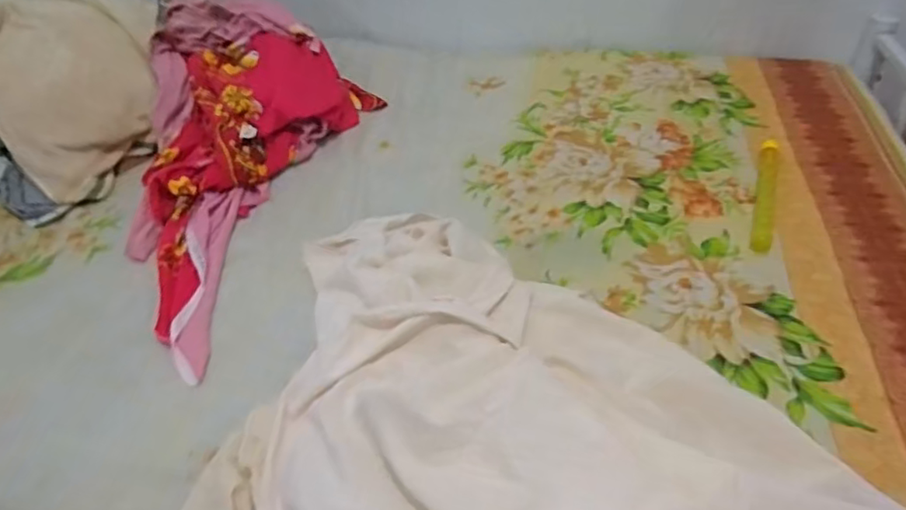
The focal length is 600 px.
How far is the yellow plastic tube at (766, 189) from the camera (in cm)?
95.6
